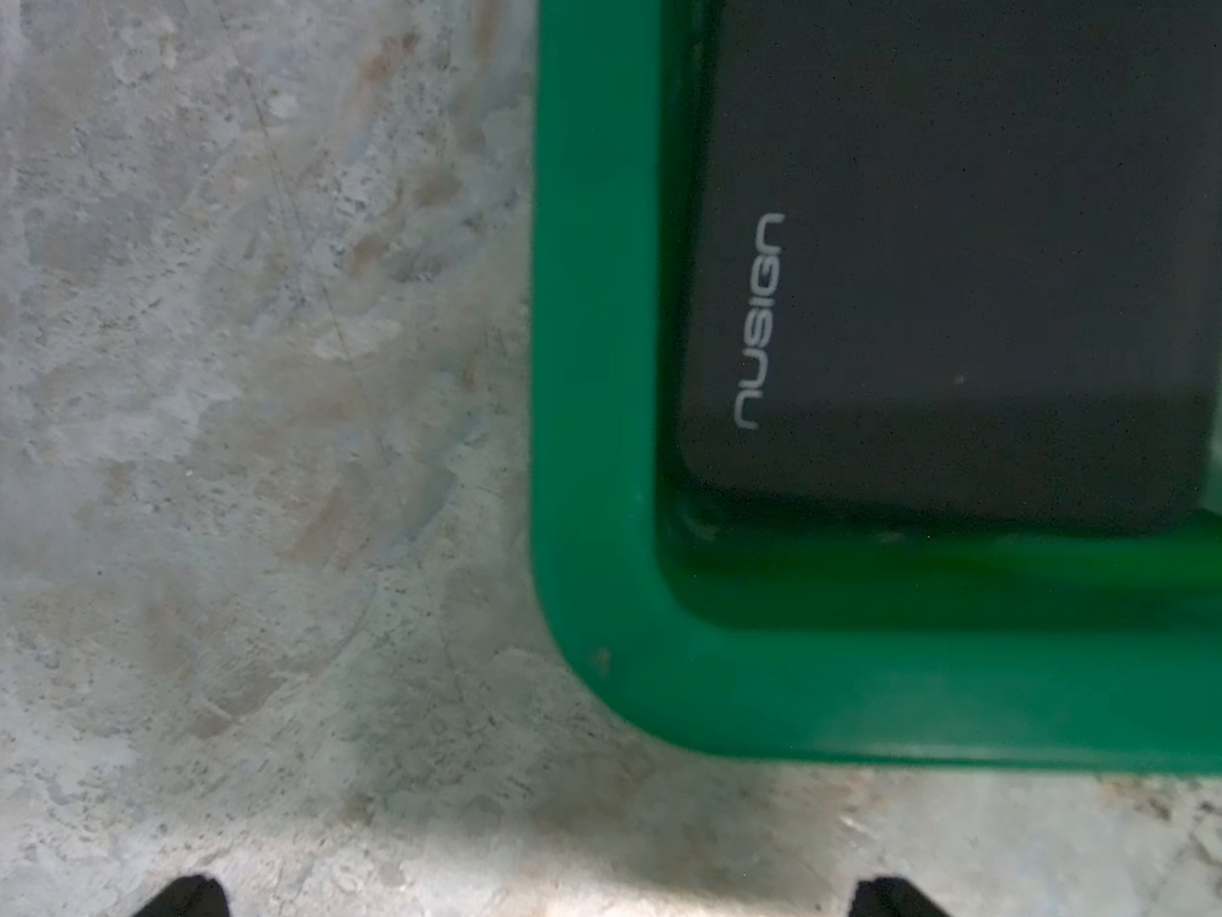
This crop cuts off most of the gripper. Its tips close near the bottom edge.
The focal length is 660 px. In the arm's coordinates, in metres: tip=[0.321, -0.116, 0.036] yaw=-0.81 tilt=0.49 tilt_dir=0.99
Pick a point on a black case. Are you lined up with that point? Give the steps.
Black case: at (980, 146)
Where the gripper would land: (558, 821)
Error right in the image ~ 0.064 m
Error up in the image ~ 0.102 m
Image right, in the arm's axes = (cos(yaw), sin(yaw)) = (cos(-0.81), sin(-0.81)) = (0.689, -0.724)
Image up, in the arm's axes = (-sin(yaw), cos(yaw)) = (0.724, 0.689)
Move = error right * image right + error up * image up = 0.064 * (0.689, -0.724) + 0.102 * (0.724, 0.689) = (0.118, 0.024) m
New position = tip + move = (0.321, -0.116) + (0.118, 0.024) = (0.439, -0.092) m
Length of the move = sqrt(0.118**2 + 0.024**2) = 0.120 m
Lined up (within 0.02 m)? 0.120 >= 0.02, so no
